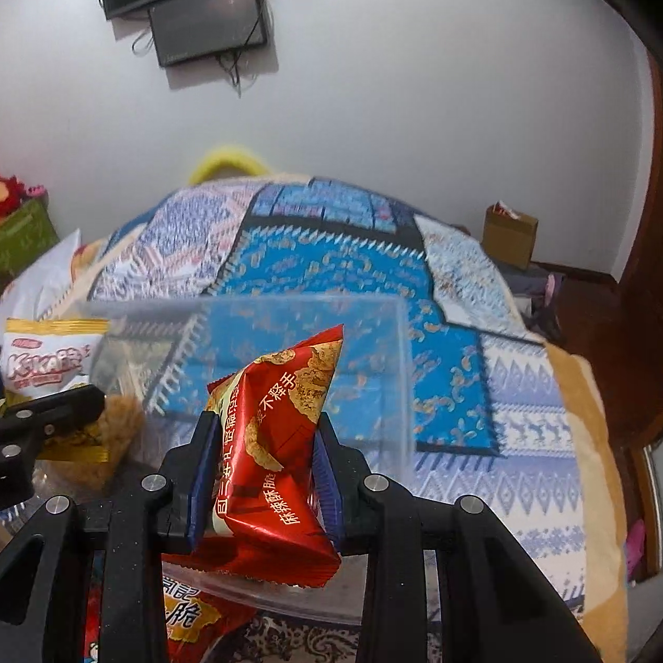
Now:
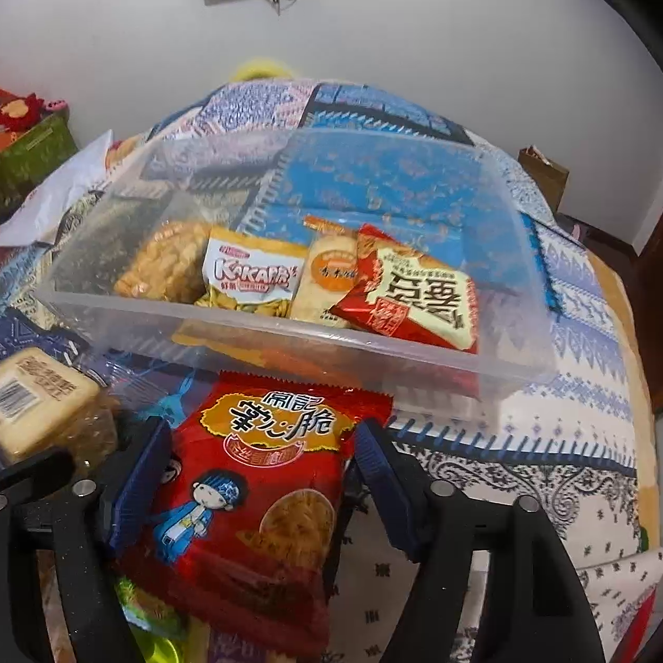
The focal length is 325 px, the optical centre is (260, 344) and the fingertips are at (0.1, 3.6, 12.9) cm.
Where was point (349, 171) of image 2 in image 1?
[268, 314]
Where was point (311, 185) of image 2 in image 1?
[229, 335]
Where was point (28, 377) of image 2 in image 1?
out of view
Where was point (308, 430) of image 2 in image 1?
[177, 620]
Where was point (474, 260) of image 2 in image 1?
[392, 414]
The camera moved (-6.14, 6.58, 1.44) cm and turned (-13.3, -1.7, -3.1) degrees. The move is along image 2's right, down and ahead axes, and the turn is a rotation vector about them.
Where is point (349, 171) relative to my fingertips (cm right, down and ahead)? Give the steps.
Match in image 1: (268, 314)
Lens distortion: too large to triangulate
Depth by eye ~ 25.0 cm
Right of the camera ~ 7.8 cm
Down from the camera ~ -15.2 cm
Offset = (right, down, depth) - fingertips = (7.8, -15.2, 25.0) - (0.1, 3.6, 12.9) = (7.7, -18.8, 12.1) cm
Between the fingers? no
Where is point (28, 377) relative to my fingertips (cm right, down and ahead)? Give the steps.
Match in image 1: out of view, so can't triangulate
Depth by eye ~ 12.7 cm
Right of the camera ~ -11.2 cm
Down from the camera ~ 1.6 cm
Offset = (right, down, depth) - fingertips = (-11.2, 1.6, 12.7) - (0.1, 3.6, 12.9) = (-11.3, -2.0, -0.2) cm
Between the fingers? no
